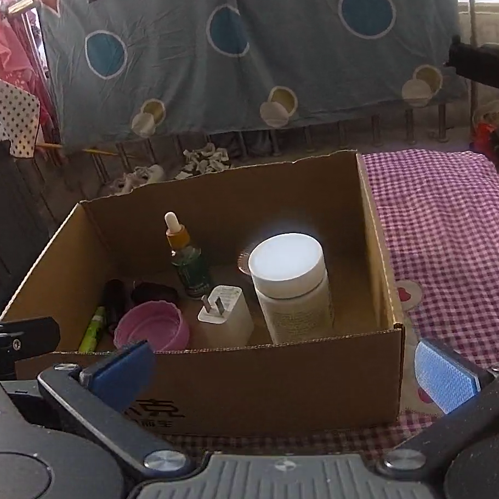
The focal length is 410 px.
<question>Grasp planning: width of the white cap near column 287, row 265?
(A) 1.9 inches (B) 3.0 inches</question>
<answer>A</answer>
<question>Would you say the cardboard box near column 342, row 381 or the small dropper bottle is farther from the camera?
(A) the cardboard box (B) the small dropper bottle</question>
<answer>B</answer>
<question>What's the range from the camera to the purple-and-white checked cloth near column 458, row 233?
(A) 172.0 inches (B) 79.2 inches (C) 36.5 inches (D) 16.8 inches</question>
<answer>D</answer>
